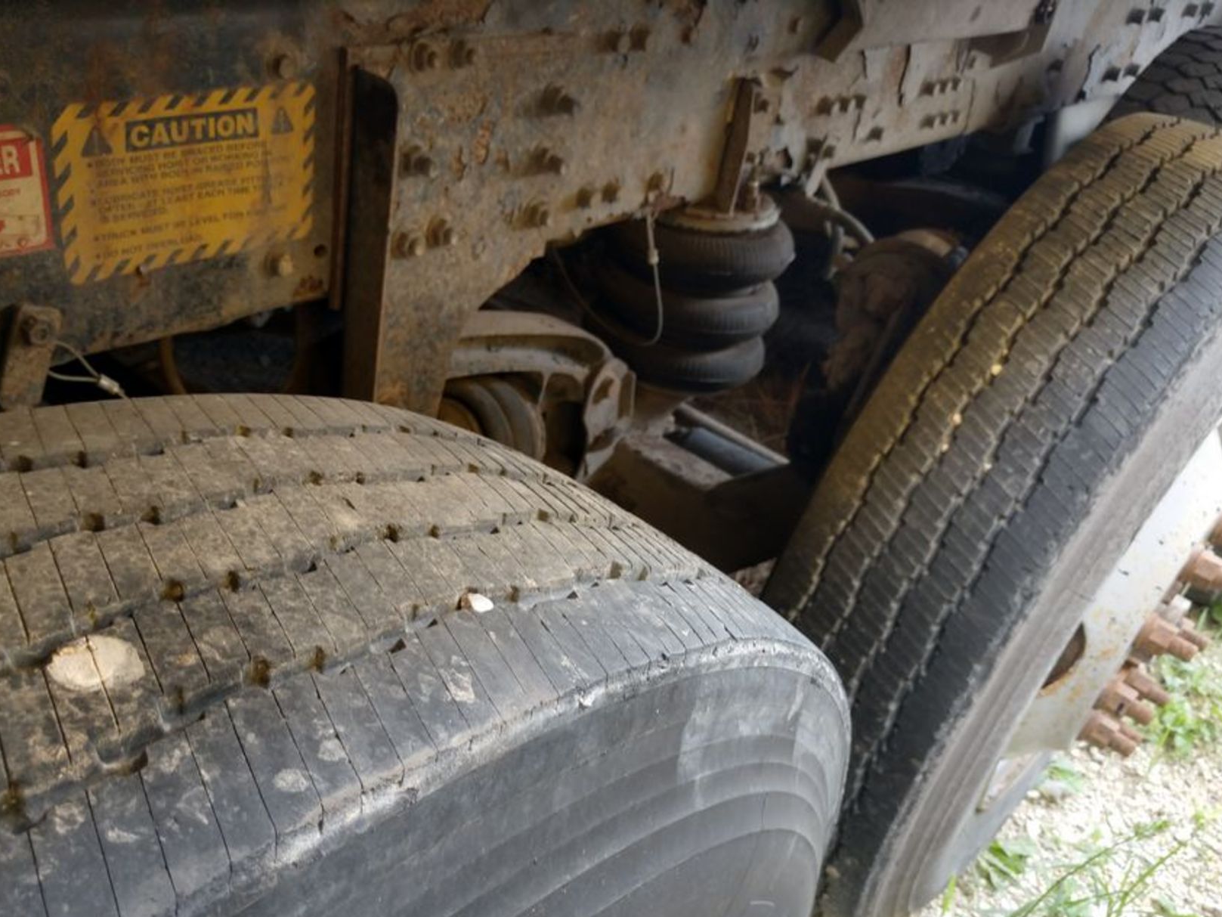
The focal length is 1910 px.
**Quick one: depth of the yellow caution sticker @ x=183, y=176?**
1.69 m

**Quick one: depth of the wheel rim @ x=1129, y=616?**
2.35 m

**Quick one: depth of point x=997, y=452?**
2.14 m

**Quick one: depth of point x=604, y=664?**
1.55 m

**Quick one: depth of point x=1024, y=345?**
2.18 m

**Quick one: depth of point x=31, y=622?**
1.44 m

